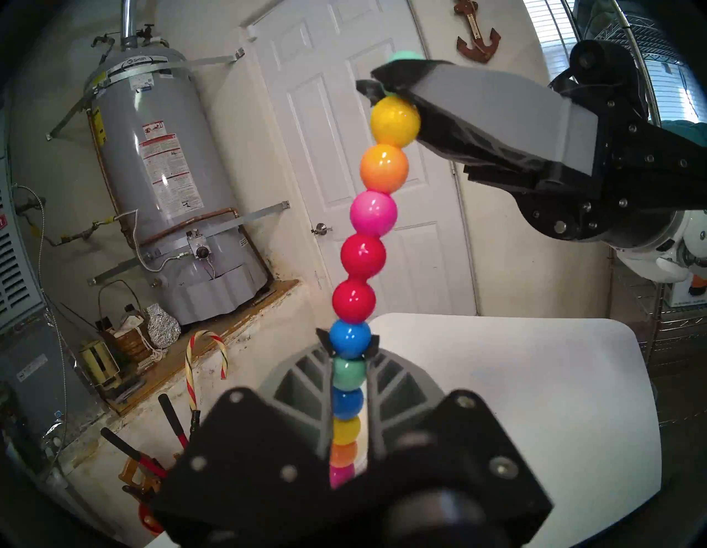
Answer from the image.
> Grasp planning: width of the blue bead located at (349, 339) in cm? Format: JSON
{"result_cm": 1.8}
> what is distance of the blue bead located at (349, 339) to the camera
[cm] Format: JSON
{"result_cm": 11.6}
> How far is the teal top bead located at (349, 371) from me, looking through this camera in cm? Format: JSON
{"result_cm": 11.8}
